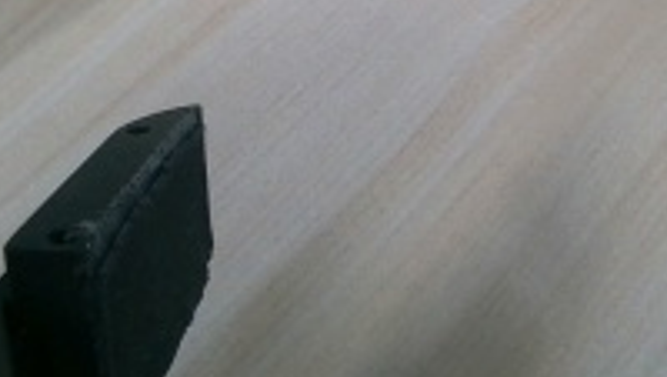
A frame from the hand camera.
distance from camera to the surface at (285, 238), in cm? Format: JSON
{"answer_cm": 13.6}
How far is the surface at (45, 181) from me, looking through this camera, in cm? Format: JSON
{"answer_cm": 13.9}
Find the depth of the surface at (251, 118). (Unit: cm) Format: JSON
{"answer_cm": 14.4}
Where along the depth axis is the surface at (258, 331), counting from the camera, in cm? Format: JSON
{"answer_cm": 13.1}
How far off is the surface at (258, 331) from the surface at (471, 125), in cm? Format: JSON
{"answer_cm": 5.7}
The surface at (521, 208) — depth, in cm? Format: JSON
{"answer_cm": 13.9}
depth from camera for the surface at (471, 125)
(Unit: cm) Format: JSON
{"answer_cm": 14.4}
